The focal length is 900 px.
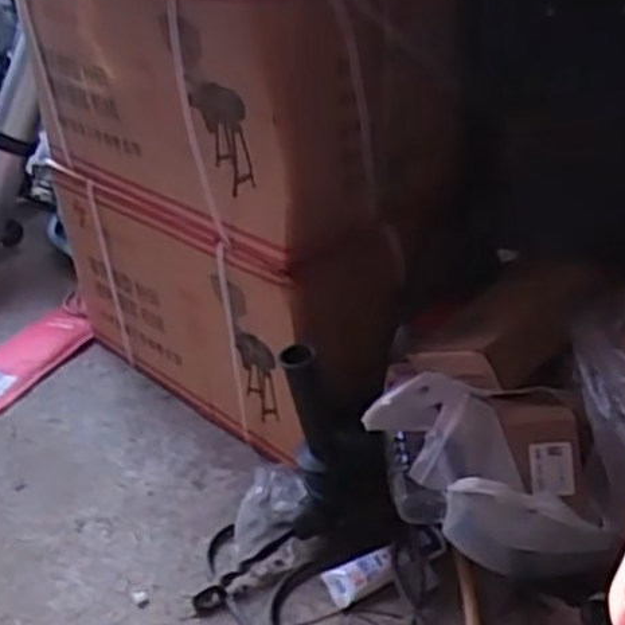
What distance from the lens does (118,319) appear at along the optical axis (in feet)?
4.229

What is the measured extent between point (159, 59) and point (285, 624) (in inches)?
22.38

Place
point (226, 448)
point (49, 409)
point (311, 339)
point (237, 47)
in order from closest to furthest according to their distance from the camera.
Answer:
point (237, 47) → point (311, 339) → point (226, 448) → point (49, 409)

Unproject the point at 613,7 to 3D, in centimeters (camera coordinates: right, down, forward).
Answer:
(26.7, -27.1, 79.3)

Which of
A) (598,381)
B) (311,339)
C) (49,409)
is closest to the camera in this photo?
(598,381)

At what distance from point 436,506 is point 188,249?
1.357ft

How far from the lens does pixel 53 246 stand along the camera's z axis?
5.568ft

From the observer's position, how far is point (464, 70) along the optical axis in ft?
3.359

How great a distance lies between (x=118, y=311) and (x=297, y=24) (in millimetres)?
623

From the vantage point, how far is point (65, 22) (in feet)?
3.424

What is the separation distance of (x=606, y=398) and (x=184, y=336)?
23.25 inches

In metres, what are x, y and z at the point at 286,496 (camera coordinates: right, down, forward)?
(-0.029, 0.209, 1.020)

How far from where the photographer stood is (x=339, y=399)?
0.923 metres

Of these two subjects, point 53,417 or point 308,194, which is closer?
point 308,194

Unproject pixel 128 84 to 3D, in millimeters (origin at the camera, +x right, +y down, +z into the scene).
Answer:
(-203, -252, 988)

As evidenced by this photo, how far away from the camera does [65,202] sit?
128.9 cm

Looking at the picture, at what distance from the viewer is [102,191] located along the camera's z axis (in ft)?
3.804

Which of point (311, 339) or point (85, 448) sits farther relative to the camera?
point (85, 448)

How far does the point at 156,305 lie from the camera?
1.166 m

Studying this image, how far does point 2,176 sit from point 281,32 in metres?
1.402

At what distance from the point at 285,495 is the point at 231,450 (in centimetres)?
11.2

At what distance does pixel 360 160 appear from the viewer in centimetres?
87.8
